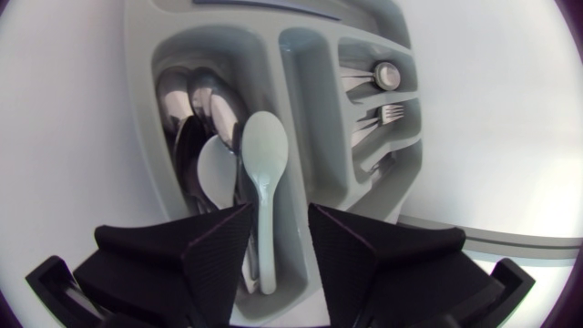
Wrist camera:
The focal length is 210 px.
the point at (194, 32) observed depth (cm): 7.7
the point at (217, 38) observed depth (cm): 8.9
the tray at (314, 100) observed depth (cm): 13.9
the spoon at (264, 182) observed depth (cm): 12.8
